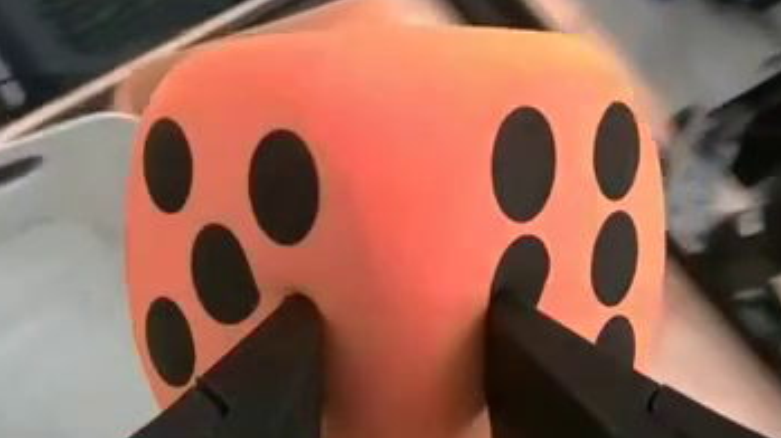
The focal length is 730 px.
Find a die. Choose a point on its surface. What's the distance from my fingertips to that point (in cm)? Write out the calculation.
Where the fingertips would meet: at (402, 319), depth ≈ 11.0 cm
Die: at (397, 173), depth ≈ 9.3 cm
Ahead = object depth - fingertip depth = 9.3 - 11.0 = -1.7 cm
Right of the fingertips ≈ -0.2 cm
Down from the fingertips ≈ -2.2 cm
Straight-line distance = √(ahead² + right² + down²) = √((-1.7)² + (-0.2)² + (-2.2)²) = 2.8 cm
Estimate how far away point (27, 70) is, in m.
0.688
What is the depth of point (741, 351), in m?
0.586
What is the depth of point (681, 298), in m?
0.574
